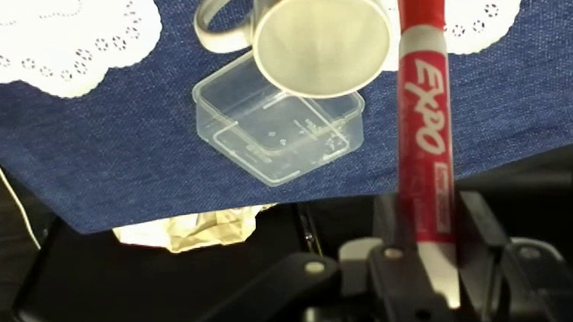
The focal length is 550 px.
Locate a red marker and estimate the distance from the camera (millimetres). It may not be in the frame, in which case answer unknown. column 425, row 115, 179 mm
